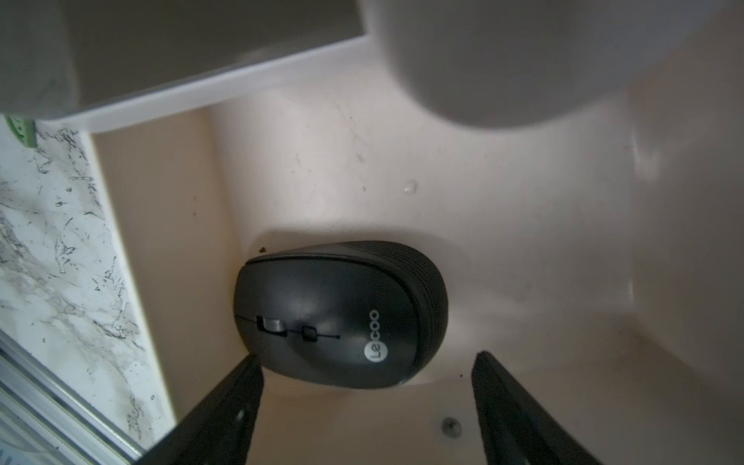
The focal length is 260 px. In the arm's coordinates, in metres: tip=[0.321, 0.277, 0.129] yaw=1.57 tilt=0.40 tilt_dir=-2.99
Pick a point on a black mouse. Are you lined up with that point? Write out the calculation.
Black mouse: pixel (342, 309)
Where the gripper would land: (366, 355)
Gap right in the image ~ -0.010 m
Gap up in the image ~ 0.018 m
Image right, in the arm's axes = (cos(yaw), sin(yaw)) = (cos(1.57), sin(1.57)) = (0.001, 1.000)
Image up, in the arm's axes = (-sin(yaw), cos(yaw)) = (-1.000, 0.001)
Move = gap right * image right + gap up * image up = -0.010 * (0.001, 1.000) + 0.018 * (-1.000, 0.001) = (-0.018, -0.010) m
Goal = tip + move = (0.321, 0.277) + (-0.018, -0.010) = (0.303, 0.267) m
Length of the move = sqrt((-0.018)**2 + (-0.010)**2) = 0.021 m
Lined up (within 0.02 m)? 0.021 >= 0.02, so no
